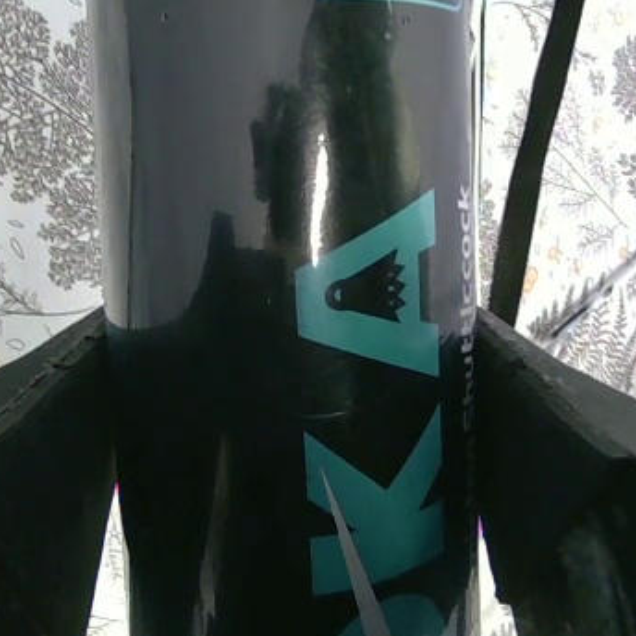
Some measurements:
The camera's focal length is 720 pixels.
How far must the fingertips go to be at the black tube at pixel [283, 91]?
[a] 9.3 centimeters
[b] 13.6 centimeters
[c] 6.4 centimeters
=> c
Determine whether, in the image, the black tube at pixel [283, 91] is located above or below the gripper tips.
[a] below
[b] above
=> b
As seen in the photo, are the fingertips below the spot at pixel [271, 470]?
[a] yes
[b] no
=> b
